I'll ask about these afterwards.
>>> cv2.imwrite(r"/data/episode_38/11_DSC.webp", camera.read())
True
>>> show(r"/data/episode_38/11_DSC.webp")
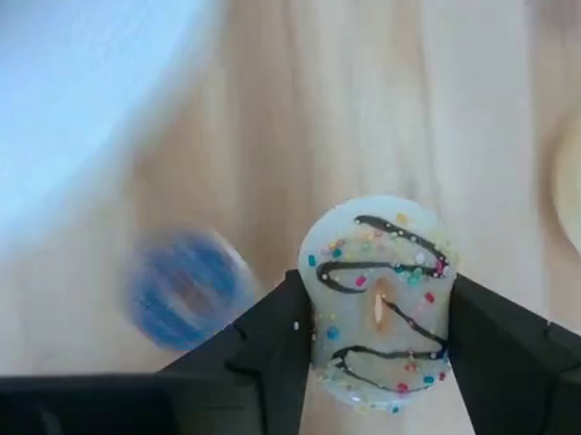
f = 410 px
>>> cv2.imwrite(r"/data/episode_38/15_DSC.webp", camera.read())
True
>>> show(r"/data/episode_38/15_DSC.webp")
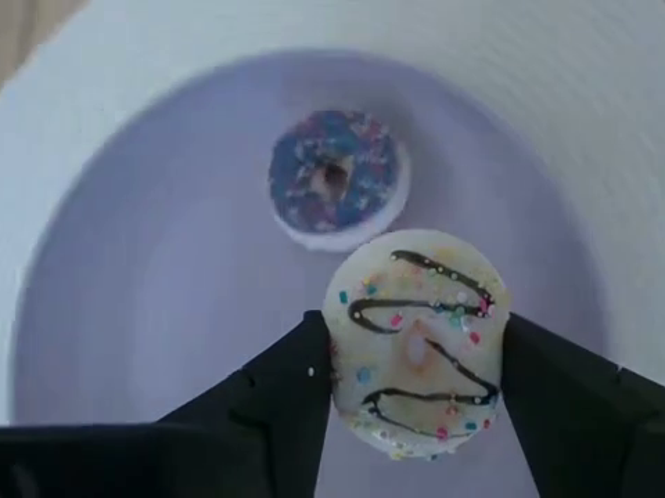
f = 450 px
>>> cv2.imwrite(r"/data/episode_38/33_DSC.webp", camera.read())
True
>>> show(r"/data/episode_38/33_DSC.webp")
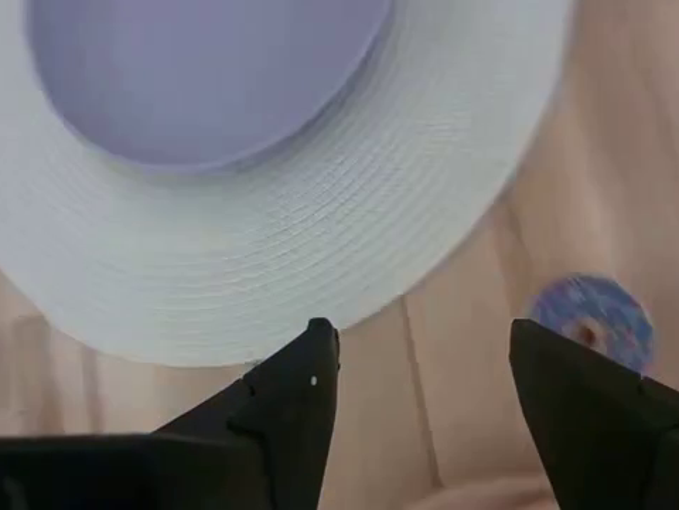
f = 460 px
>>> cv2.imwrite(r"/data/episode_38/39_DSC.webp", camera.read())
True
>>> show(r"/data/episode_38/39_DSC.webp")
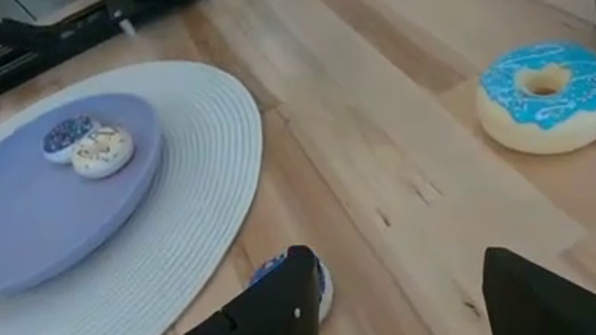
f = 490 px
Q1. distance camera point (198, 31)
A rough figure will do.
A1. about 55 cm

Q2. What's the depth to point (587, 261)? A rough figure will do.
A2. about 23 cm

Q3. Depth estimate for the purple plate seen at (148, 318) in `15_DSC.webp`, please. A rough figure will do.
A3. about 17 cm

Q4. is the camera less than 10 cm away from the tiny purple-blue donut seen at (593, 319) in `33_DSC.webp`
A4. nope

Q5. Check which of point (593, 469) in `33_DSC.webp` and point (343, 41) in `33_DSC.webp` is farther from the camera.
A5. point (343, 41) in `33_DSC.webp`

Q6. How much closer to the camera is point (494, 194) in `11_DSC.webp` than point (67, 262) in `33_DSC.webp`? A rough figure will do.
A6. 10 cm

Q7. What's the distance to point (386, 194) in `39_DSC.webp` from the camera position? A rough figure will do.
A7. about 30 cm

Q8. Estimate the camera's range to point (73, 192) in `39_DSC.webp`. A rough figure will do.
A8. about 41 cm

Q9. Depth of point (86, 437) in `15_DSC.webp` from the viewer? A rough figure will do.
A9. about 4 cm

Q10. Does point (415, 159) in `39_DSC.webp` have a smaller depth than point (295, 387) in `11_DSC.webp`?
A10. nope

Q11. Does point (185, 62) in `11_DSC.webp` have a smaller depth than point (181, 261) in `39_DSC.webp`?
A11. yep

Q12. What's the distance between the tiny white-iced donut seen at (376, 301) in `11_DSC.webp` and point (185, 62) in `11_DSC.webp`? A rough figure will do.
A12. about 13 cm

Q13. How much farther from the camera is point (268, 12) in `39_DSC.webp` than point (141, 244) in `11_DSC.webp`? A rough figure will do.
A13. 34 cm

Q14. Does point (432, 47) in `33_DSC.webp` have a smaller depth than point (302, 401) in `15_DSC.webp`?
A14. nope

